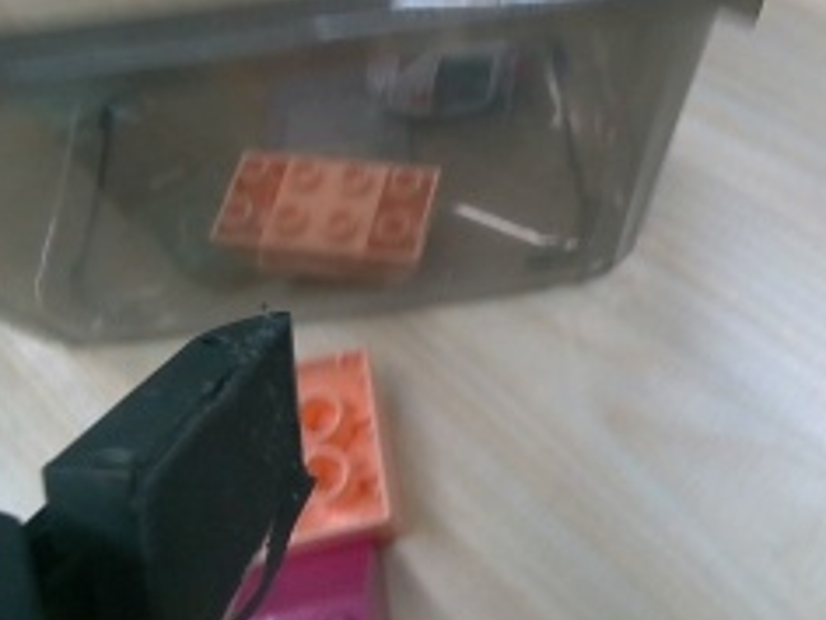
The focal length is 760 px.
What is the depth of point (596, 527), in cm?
20.5
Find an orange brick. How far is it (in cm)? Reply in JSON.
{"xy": [351, 506], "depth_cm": 19.1}
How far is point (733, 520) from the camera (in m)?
0.204
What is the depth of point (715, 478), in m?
0.210
